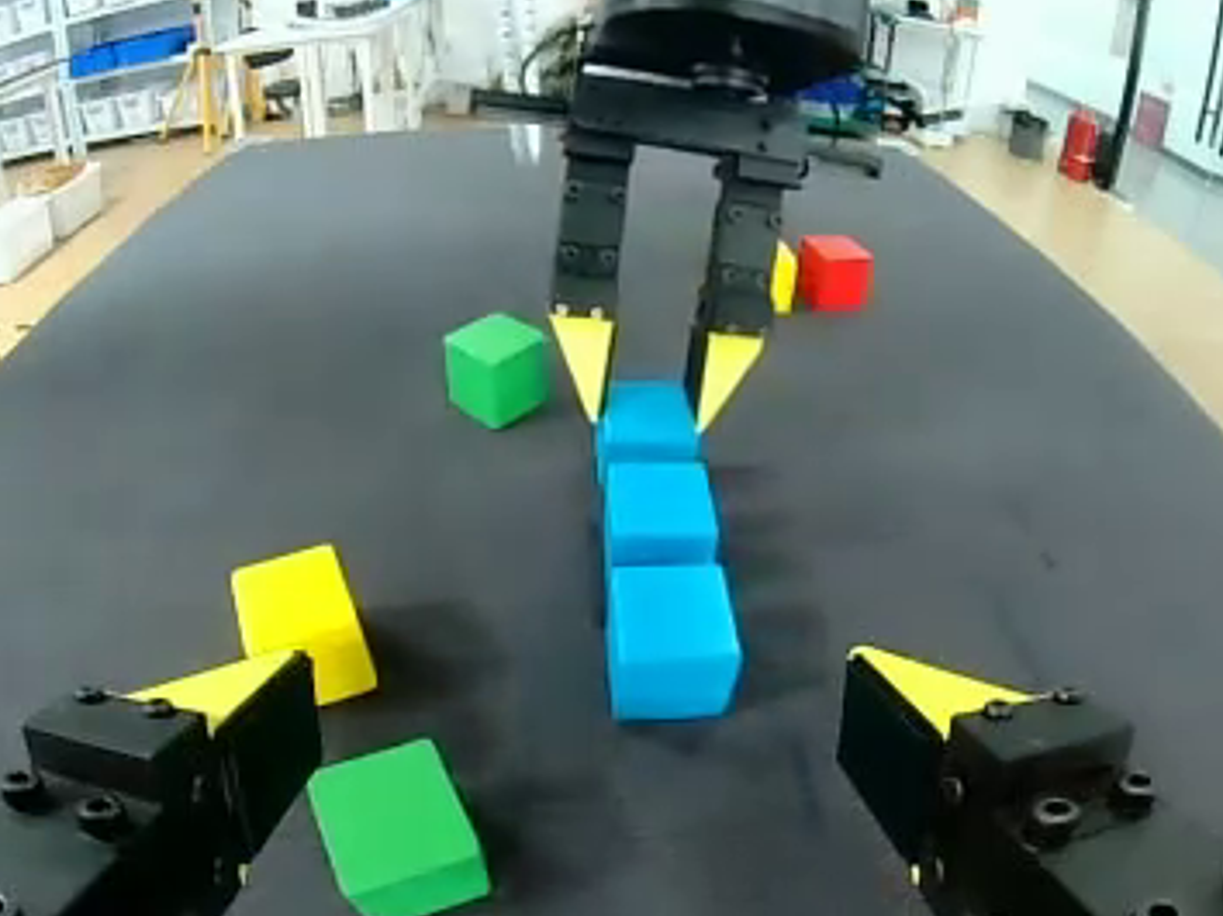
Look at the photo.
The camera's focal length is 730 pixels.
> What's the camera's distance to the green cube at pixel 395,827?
12 cm
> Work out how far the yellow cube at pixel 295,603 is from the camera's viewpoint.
17 cm
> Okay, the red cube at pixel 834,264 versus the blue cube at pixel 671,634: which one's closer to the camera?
the blue cube
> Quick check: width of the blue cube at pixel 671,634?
3 cm
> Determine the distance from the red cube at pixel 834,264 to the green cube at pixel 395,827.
33 cm
